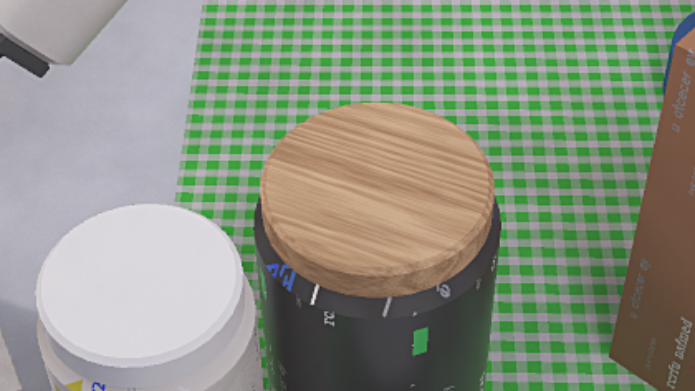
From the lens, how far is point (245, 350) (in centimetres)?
44.4

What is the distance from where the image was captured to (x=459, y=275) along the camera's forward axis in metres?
0.460

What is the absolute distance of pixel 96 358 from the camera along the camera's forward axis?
0.419 metres

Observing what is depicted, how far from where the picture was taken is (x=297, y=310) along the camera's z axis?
46.6 centimetres

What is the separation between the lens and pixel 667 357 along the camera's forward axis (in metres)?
0.567

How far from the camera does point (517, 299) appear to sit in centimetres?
61.9

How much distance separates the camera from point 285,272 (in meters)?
0.463
